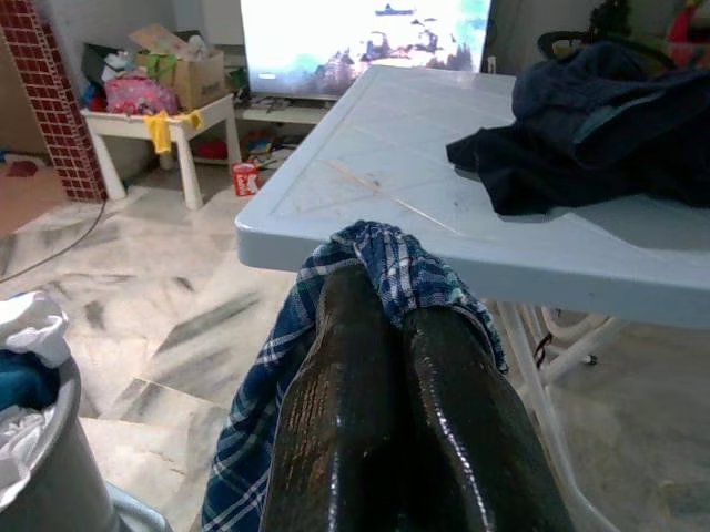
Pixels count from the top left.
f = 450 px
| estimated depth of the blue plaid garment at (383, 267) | 8 centimetres |
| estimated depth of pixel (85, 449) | 51 centimetres |
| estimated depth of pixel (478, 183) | 50 centimetres |
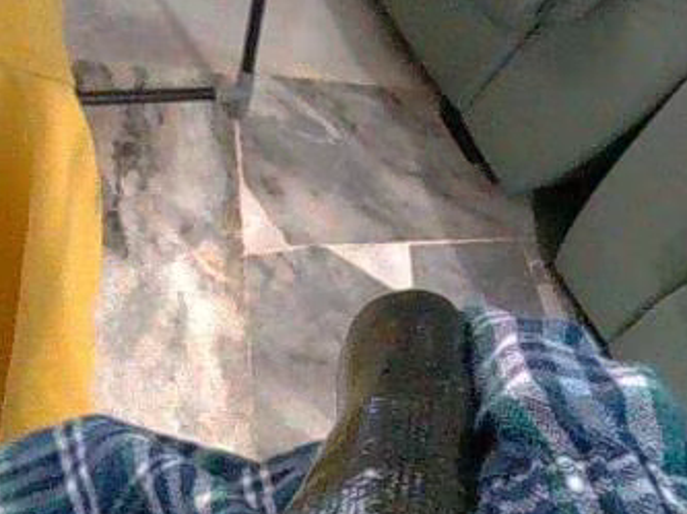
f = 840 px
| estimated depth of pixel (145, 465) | 11 centimetres |
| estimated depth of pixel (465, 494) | 6 centimetres |
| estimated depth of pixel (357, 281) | 110 centimetres |
